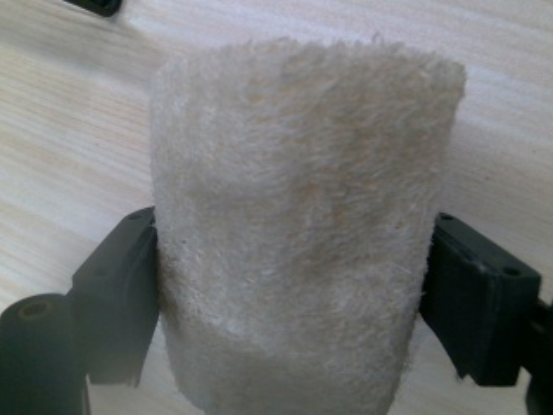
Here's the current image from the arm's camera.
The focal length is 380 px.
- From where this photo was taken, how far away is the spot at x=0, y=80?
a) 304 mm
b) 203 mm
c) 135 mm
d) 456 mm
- c
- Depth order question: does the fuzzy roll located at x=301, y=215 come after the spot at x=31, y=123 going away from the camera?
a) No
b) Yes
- a
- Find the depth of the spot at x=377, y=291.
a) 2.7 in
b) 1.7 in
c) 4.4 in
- a
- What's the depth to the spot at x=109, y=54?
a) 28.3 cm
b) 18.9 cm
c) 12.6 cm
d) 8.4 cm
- c
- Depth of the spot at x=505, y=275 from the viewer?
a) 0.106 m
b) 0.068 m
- b
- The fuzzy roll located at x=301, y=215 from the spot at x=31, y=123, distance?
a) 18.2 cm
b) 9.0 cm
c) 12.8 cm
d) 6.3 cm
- c
